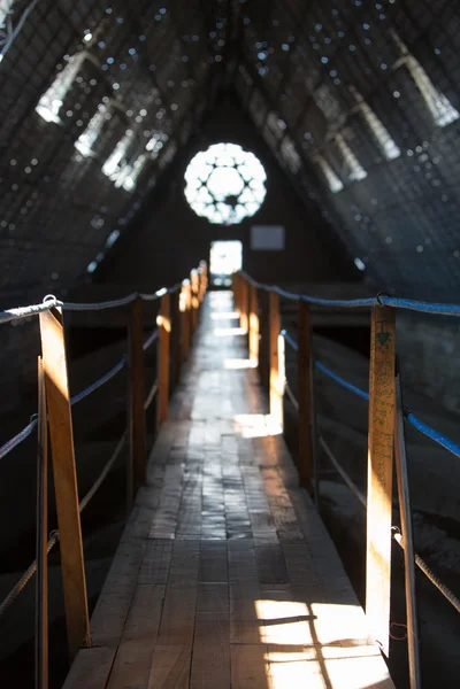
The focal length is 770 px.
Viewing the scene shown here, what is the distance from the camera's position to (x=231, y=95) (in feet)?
73.3

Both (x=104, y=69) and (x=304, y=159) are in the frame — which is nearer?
(x=104, y=69)

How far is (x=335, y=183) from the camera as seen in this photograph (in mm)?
18219

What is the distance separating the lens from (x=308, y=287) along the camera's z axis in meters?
19.8

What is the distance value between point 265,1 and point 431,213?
4895 mm

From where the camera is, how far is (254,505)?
418 centimetres

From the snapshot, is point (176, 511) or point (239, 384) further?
point (239, 384)

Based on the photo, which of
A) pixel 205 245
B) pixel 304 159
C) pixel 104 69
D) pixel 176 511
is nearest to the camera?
pixel 176 511

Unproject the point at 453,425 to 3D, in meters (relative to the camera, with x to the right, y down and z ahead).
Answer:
(3.18, 1.15, 10.92)

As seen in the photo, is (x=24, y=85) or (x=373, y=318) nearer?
(x=373, y=318)

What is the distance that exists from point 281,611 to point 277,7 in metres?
12.4

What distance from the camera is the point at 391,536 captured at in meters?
2.53

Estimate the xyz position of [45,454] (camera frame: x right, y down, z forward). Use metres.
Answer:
(-0.53, 0.31, 2.20)

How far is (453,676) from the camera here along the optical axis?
402 cm

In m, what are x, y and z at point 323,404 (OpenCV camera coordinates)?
(1.12, 0.72, 9.14)

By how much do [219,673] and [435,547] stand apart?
3703 mm

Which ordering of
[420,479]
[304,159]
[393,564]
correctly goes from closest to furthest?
[393,564], [420,479], [304,159]

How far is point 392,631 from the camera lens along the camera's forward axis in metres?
4.23

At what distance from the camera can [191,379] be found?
8.58m

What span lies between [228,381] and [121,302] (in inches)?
178

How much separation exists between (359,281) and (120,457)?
1701 centimetres

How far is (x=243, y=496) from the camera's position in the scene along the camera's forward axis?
436 cm

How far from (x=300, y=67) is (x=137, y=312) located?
37.3ft
